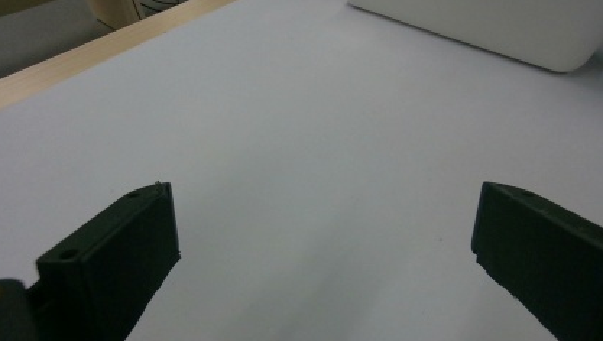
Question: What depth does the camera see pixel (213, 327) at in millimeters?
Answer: 161 mm.

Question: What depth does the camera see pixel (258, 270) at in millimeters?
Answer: 181 mm.

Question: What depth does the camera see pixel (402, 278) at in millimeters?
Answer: 179 mm.

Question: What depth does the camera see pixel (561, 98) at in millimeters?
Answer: 280 mm.

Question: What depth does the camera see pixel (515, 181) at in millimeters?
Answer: 223 mm.

